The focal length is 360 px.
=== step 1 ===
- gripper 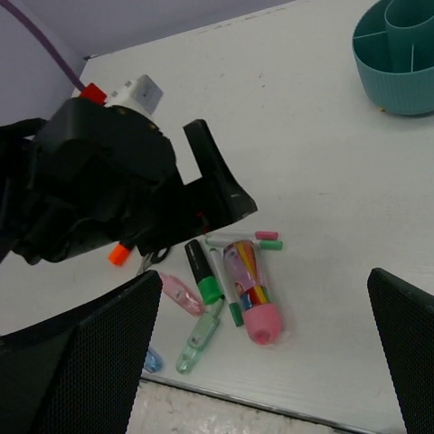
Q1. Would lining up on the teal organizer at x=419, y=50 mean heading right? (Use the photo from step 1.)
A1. Yes

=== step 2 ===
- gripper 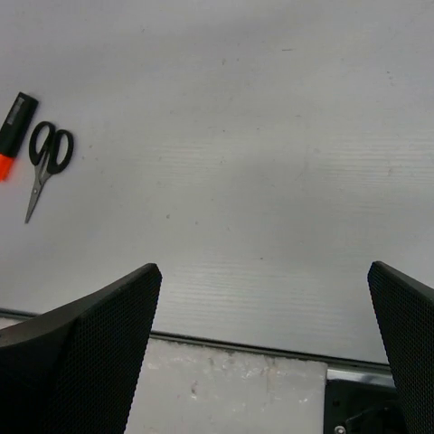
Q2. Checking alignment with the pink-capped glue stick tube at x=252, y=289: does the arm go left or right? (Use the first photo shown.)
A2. Left

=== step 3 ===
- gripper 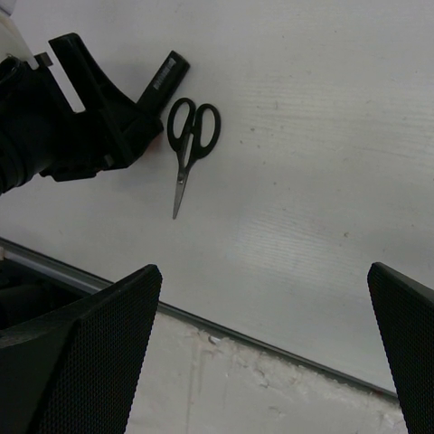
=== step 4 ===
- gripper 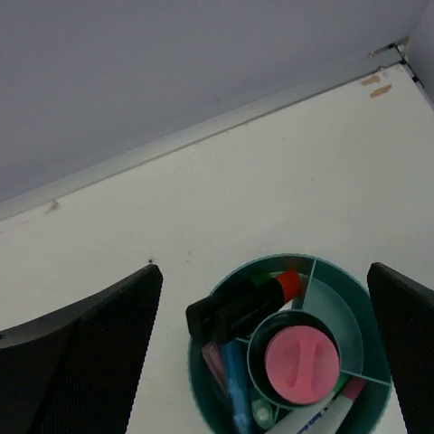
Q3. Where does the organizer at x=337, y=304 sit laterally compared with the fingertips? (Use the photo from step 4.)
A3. 6.6 cm to the right

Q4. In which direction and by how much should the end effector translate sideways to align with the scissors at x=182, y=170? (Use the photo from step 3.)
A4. 8.1 cm to the left

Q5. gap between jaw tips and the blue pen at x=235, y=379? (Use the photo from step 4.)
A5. 15.7 cm

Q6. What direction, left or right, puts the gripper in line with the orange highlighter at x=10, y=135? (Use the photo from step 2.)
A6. Left

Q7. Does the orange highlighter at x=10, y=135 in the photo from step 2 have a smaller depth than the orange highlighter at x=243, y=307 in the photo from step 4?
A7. No

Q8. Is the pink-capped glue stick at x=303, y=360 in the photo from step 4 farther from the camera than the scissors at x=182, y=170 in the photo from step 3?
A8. No

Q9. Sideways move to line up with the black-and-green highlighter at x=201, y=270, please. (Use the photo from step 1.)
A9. 9.2 cm to the left

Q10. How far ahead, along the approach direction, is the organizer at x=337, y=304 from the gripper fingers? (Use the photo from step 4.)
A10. 6.9 cm

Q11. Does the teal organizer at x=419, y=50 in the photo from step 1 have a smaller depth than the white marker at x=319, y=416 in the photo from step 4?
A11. No

